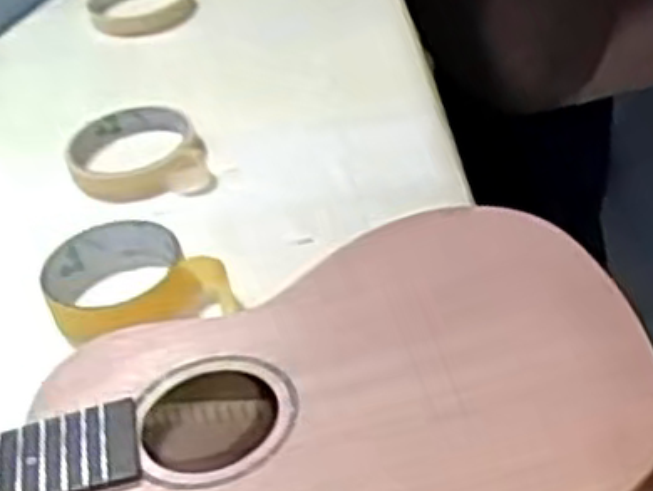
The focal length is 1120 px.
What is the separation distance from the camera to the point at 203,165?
746mm

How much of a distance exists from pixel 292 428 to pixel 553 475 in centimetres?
10.9

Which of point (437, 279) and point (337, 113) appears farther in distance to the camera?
point (337, 113)

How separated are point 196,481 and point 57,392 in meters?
0.092

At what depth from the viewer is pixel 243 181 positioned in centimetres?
74.3

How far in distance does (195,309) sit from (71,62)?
1.235 ft

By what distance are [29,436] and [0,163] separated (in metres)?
0.345

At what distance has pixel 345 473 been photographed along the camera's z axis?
439mm

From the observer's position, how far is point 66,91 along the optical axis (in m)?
0.971

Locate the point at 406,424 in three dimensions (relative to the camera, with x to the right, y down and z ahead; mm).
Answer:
(33, 74, 458)

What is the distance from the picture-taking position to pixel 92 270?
689 millimetres

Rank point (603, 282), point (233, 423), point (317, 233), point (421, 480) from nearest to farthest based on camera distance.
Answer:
point (421, 480) → point (603, 282) → point (233, 423) → point (317, 233)

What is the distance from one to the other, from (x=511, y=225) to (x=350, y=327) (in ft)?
0.317

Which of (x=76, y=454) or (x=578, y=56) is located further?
(x=578, y=56)

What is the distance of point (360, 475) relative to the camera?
17.23 inches

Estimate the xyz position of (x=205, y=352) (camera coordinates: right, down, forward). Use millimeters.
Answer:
(-55, 49, 510)

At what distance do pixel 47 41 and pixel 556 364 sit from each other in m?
0.600

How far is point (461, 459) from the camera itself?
1.445 ft

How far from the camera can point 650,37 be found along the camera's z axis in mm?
1282

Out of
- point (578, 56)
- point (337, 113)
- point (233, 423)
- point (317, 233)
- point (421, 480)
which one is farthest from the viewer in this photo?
point (578, 56)

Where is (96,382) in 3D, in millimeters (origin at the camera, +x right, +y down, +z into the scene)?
(-103, 62, 510)

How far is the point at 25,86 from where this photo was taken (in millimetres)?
975
